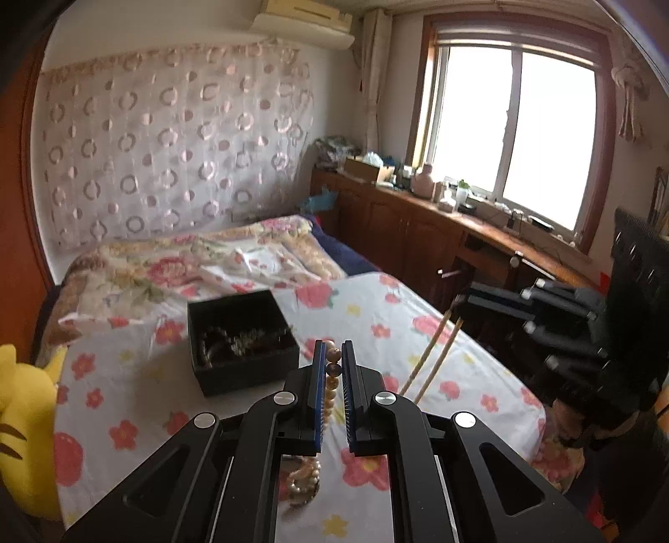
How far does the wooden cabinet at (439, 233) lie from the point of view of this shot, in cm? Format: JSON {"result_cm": 136.3}
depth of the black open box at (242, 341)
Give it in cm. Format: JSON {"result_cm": 32.7}
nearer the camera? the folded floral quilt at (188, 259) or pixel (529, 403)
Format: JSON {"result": "pixel (529, 403)"}
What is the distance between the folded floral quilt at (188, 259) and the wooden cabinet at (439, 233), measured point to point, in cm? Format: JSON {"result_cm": 131.7}
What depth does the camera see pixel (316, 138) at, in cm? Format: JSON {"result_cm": 202.5}
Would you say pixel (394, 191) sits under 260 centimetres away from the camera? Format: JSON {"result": true}
